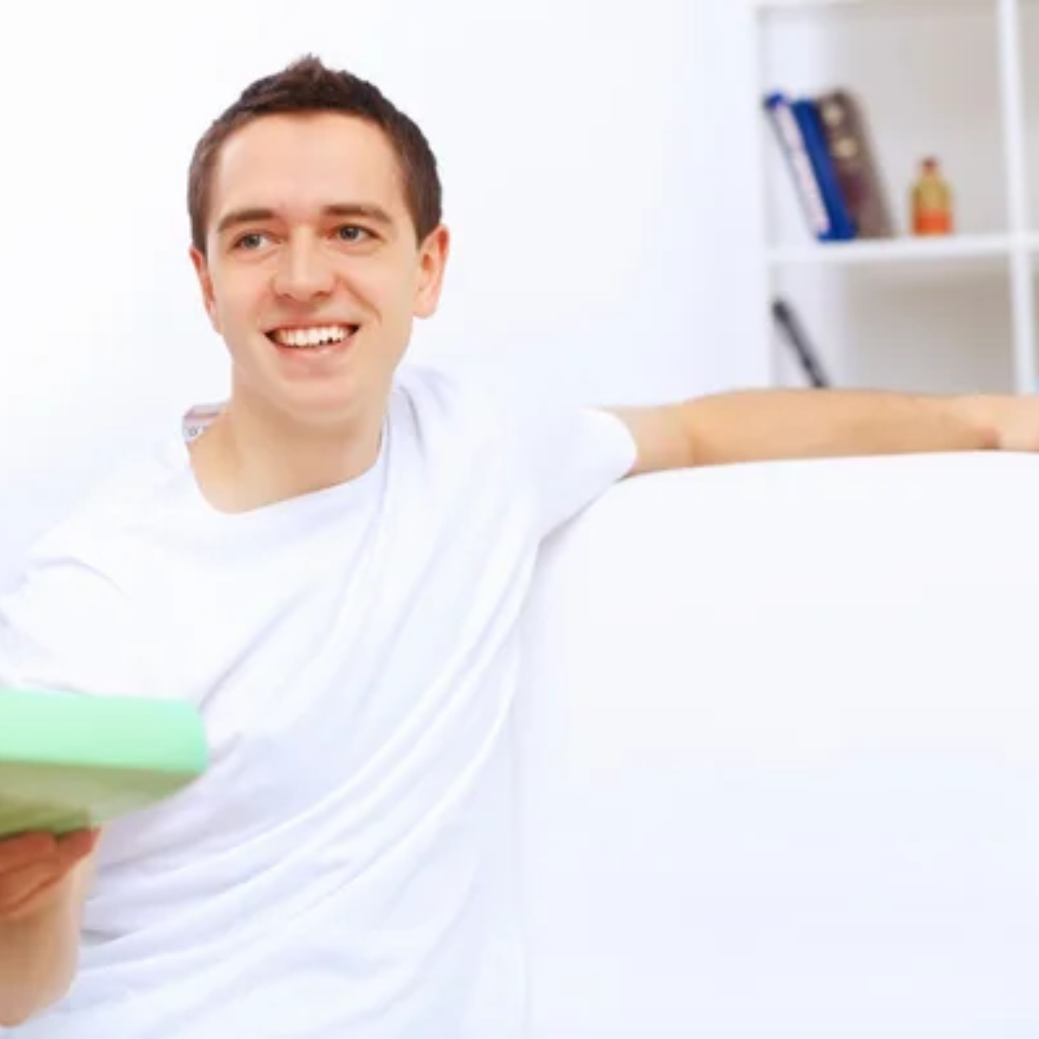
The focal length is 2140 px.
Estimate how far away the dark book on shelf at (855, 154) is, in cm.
375.2
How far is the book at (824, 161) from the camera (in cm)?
373.2
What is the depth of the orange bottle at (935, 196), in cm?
388.9
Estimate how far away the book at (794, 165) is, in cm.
374.2
